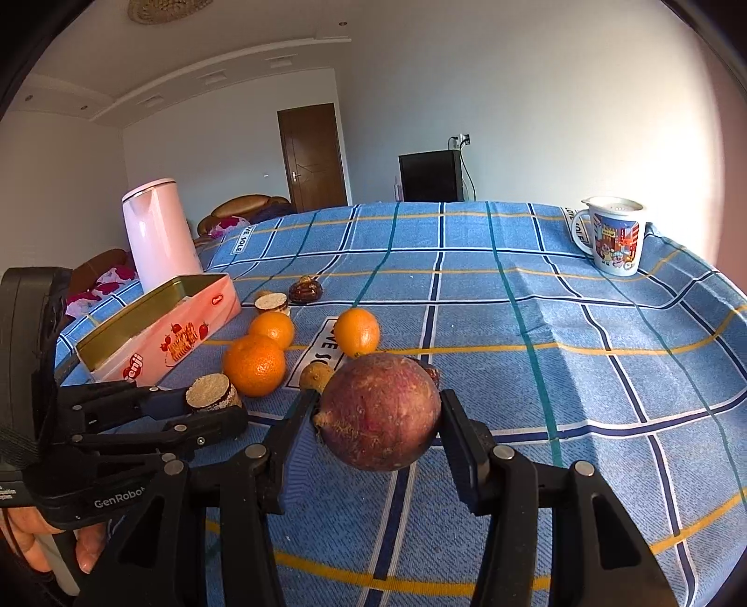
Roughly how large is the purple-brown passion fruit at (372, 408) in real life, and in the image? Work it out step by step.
Physical span ~ 4.4 cm
Endpoints: (324, 387), (435, 435)
Span in pixels = sqrt((435 - 324)**2 + (435 - 387)**2) = 121 px
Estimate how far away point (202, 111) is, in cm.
277.3
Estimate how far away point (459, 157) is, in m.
1.393
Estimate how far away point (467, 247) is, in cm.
39.4
